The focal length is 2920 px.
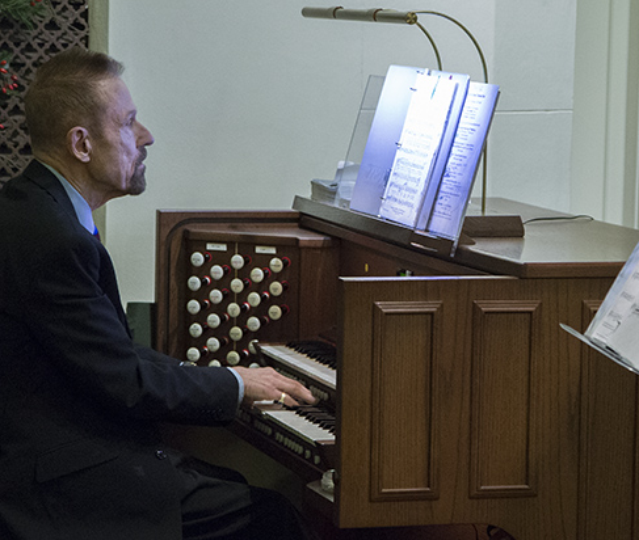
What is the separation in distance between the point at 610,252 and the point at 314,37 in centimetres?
267

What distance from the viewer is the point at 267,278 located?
6.83 m

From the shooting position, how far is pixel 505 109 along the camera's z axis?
26.7ft

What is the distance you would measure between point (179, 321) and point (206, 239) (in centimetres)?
21

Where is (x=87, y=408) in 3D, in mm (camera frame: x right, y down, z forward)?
(-423, 252, 5334)

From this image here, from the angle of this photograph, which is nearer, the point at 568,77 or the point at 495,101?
the point at 495,101

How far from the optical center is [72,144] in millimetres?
5683

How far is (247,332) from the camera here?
6.83m

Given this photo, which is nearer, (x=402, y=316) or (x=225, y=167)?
(x=402, y=316)

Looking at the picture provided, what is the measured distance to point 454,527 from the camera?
6.38 meters

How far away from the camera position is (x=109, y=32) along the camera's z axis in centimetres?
768

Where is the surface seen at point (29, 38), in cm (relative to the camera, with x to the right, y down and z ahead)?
(-75, -60, 759)

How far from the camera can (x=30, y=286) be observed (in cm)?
522

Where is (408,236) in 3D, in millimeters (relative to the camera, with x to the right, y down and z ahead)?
(177, -66, 5792)

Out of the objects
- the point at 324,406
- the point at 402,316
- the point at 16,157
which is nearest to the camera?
the point at 402,316

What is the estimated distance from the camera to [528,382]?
5111 mm

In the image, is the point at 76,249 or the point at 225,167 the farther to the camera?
the point at 225,167

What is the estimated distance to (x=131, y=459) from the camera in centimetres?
533

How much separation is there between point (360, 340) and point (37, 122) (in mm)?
1075

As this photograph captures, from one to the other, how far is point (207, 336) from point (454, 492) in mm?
1844

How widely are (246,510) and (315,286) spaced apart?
1.35 metres

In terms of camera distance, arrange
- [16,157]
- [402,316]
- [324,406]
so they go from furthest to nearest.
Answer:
[16,157] > [324,406] > [402,316]

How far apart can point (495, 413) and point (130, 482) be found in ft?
2.24
